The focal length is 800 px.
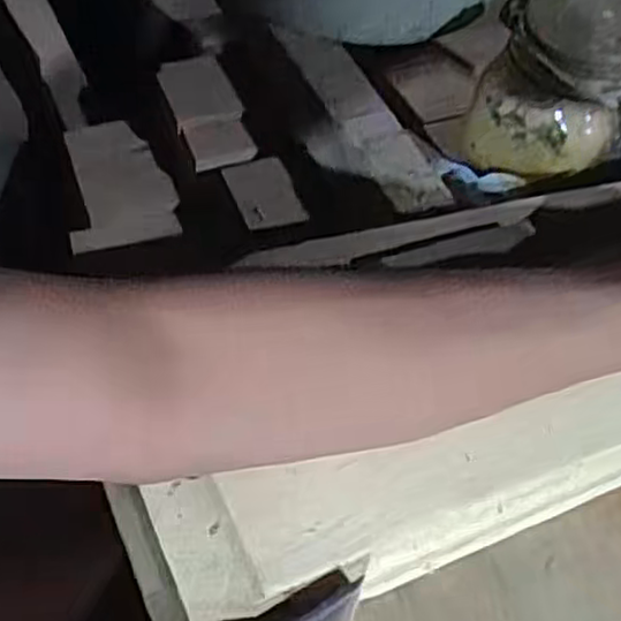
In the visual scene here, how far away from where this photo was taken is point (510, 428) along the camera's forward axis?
0.34 meters

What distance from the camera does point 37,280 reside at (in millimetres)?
252

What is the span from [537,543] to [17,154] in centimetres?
66.4

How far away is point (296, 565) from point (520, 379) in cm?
11.3

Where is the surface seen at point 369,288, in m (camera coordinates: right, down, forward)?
(0.022, -0.008, 0.305)

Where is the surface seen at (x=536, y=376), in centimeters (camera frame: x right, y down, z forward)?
(8.8, 2.6, 32.6)

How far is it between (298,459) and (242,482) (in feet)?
0.08

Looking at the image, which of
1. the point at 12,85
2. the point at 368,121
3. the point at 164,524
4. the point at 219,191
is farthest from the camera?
the point at 12,85

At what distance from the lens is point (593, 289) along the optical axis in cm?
33.3

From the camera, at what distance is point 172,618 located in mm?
319

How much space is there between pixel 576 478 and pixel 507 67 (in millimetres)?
324

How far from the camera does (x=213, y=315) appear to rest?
272mm

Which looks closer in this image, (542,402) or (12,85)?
(542,402)

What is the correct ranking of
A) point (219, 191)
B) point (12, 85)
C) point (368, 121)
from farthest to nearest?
1. point (12, 85)
2. point (219, 191)
3. point (368, 121)

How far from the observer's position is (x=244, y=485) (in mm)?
309

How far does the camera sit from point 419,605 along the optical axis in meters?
0.32

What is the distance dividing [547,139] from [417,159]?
0.331ft

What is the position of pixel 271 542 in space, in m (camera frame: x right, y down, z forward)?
(-0.015, 0.088, 0.304)

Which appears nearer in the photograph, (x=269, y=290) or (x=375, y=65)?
(x=269, y=290)

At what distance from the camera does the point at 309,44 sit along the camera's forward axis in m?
0.63

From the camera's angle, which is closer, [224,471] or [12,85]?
[224,471]

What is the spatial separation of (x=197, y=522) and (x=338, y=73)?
0.40 m

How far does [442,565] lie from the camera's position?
1.097ft
